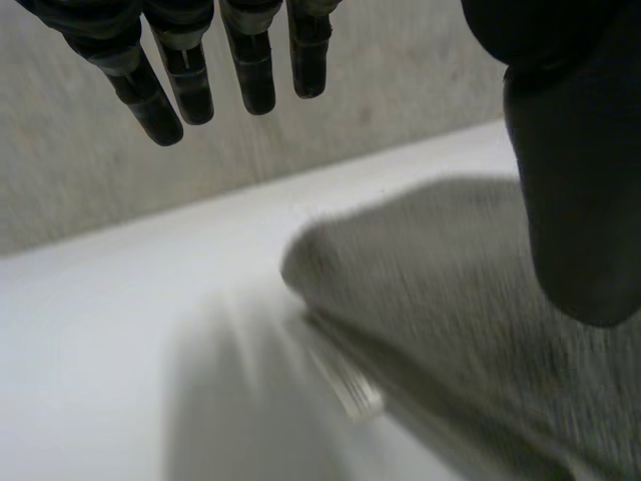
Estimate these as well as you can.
Q: how far behind pixel (2, 324), depth-wise, is pixel (13, 121)?
(A) 35.7 cm
(B) 19.1 cm
A: (B)
Q: Pixel (445, 58) and pixel (34, 69): which one is nearer to the camera?
(A) pixel (445, 58)
(B) pixel (34, 69)
A: (B)
Q: So how far away from us is pixel (256, 145) in this picture?
(A) 66.4 cm
(B) 121.2 cm
(C) 36.4 cm
(D) 221.0 cm
A: (A)
Q: Please verify whether the lens is less than 40 cm from pixel (503, 137).
(A) Yes
(B) No
A: (B)
